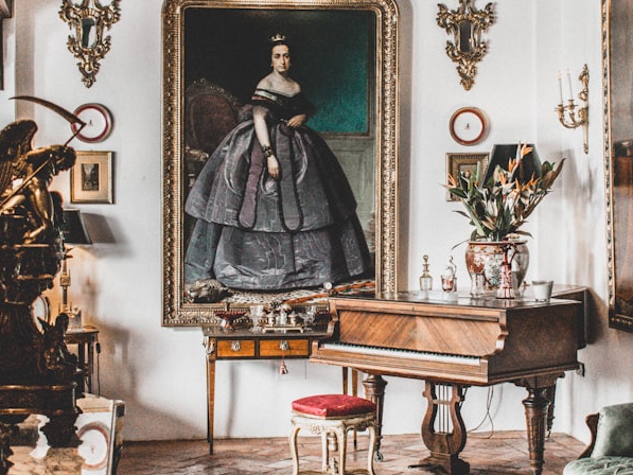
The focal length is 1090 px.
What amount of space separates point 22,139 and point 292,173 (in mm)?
4809

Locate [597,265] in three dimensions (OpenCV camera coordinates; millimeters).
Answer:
(1906, 192, 7316)

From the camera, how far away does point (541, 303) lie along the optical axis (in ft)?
20.6

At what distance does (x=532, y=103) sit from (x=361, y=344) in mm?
2575

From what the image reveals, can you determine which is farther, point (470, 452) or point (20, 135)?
point (470, 452)

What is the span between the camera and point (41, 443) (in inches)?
117

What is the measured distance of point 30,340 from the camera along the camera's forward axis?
300cm

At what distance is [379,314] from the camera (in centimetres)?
664

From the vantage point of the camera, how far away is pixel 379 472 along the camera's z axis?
6875 millimetres

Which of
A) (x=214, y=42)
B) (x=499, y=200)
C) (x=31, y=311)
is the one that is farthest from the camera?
(x=214, y=42)

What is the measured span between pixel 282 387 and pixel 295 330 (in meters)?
0.78

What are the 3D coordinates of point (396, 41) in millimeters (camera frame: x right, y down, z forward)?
(583, -1437, 7961)

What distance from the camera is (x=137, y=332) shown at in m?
7.94

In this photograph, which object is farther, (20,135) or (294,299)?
(294,299)

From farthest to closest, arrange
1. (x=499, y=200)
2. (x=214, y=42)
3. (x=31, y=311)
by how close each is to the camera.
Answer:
(x=214, y=42), (x=499, y=200), (x=31, y=311)

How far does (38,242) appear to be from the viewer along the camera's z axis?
3024mm

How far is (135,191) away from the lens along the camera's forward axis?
7931mm

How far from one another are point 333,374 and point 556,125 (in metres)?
2.46

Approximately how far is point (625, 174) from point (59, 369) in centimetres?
461

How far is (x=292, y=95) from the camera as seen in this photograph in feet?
26.1

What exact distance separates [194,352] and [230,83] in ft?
6.43

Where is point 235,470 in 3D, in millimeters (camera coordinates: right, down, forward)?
(-507, 1475, 7026)

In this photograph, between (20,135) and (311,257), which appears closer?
(20,135)
